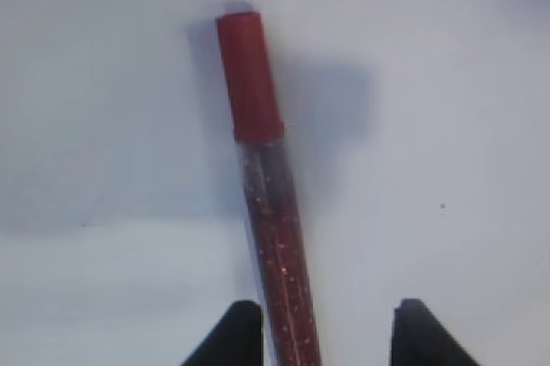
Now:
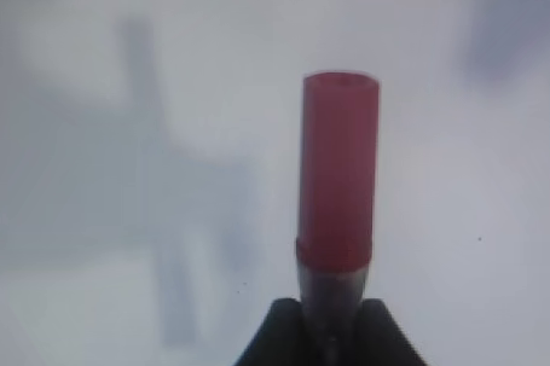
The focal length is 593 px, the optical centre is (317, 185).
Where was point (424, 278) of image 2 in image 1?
[343, 247]
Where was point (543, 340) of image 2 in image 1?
[483, 345]
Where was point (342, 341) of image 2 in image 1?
moved
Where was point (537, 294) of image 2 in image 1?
[491, 289]
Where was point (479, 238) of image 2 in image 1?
[432, 205]
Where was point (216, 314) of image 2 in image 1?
[20, 252]
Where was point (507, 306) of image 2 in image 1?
[447, 298]
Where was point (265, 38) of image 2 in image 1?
out of view
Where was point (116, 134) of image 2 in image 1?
out of view
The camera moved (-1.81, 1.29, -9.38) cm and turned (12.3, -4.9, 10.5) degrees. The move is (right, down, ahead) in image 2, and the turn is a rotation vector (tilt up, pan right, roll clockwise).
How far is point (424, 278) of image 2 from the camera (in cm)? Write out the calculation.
Match in image 1: (343, 247)
Lens distortion: small
Corrected for the turn = (343, 247) rotated by (-12.3, 4.9, -10.5) degrees = (420, 370)
Shift in y = 370 - 278 = 92 px
Pixels from centre = 370 - 185 = 185 px
Depth = (focal length * move down - pixels from centre * move ahead) / shift = (593 * 1.29 - 185 * (-9.38)) / 92 = (764.97 - (-1735.3)) / 92 = 2500.27 / 92 = 27.2 cm
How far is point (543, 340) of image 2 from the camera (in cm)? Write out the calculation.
Match in image 1: (483, 345)
Lens distortion: small
Corrected for the turn = (483, 345) rotated by (-12.3, 4.9, -10.5) degrees = (598, 456)
Shift in y = 456 - 340 = 116 px
Pixels from centre = 456 - 185 = 271 px
Depth = (focal length * move down - pixels from centre * move ahead) / shift = (593 * 1.29 - 271 * (-9.38)) / 116 = (764.97 - (-2541.98)) / 116 = 3306.95 / 116 = 28.5 cm
